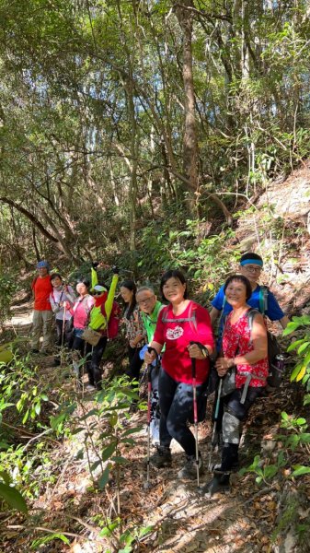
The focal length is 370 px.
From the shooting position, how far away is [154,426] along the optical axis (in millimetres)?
4047

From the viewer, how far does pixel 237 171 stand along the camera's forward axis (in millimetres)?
8766

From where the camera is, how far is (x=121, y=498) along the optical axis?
338 centimetres

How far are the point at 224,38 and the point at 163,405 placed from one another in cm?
1250

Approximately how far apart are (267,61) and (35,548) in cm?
867

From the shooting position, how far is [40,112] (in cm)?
1084

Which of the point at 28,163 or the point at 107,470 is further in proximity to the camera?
the point at 28,163

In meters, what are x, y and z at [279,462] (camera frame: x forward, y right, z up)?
(2.54, 0.86, -1.29)

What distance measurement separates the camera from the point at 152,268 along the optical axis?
8.12 m

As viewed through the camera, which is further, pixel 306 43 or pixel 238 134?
pixel 238 134

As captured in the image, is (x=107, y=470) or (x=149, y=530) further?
(x=149, y=530)

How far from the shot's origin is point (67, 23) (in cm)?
909

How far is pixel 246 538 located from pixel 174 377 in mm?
1285

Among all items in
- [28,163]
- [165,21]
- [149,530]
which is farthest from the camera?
[28,163]

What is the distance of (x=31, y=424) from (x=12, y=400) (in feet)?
1.95

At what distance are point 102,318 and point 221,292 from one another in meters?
2.20

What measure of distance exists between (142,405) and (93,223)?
13.0 m

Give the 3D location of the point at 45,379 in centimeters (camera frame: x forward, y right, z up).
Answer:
(364, -109, -102)

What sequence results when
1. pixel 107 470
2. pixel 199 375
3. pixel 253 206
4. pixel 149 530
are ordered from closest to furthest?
pixel 107 470, pixel 149 530, pixel 199 375, pixel 253 206

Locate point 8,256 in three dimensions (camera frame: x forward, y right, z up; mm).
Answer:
(20375, -8149, 1102)

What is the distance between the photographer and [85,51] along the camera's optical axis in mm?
9305

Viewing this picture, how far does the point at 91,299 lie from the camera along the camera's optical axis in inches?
235

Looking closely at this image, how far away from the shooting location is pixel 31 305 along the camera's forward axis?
1509 centimetres
